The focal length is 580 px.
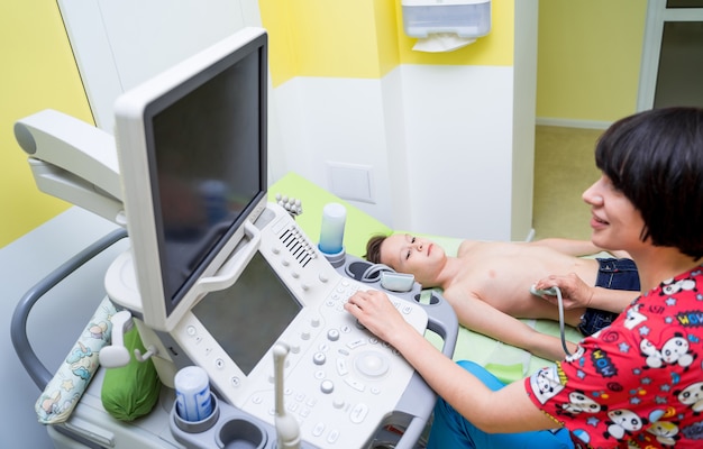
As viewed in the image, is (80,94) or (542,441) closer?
(542,441)

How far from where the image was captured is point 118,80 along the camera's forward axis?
157 centimetres

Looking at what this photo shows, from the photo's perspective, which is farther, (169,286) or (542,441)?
(542,441)

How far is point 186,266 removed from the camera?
973mm

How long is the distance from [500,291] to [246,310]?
2.88ft

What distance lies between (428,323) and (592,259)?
0.76 metres

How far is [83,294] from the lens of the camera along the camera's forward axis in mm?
1557

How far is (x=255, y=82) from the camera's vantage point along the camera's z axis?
109cm

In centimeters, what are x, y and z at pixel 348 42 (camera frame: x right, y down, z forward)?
(-1, -67, 212)

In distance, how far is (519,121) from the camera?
2.29 m

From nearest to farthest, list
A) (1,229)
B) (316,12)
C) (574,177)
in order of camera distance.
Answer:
1. (1,229)
2. (316,12)
3. (574,177)

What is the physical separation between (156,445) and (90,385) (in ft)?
0.84

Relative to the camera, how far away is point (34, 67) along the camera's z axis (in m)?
1.37

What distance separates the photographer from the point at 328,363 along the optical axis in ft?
3.70

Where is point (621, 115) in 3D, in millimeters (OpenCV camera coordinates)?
(1819, -737, 3875)

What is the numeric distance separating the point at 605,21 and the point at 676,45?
48 centimetres

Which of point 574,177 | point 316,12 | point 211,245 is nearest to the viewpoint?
point 211,245

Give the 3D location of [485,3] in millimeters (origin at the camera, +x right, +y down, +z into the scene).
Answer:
(451, -741, 1932)

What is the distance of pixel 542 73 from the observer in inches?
157

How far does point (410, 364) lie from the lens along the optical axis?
3.72ft

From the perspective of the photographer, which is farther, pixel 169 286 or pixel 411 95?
pixel 411 95

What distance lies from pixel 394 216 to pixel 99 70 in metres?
1.29

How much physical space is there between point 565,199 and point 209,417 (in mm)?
2683
